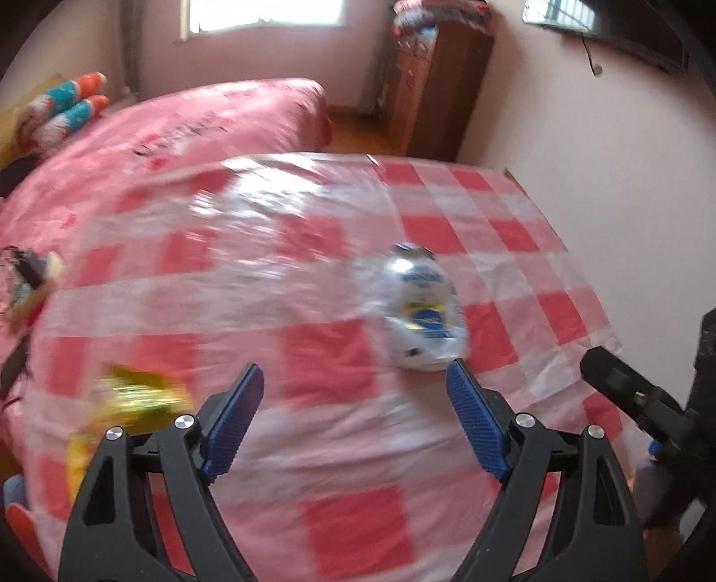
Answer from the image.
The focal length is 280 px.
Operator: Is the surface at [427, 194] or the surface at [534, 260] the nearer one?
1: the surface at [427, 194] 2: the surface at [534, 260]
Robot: 2
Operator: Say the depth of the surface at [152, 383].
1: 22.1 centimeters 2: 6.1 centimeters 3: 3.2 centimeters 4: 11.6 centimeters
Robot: 4
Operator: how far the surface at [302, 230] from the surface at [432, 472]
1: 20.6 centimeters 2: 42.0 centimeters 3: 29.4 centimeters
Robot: 1
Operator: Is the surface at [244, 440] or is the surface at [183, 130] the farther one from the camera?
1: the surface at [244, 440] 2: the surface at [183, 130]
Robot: 2
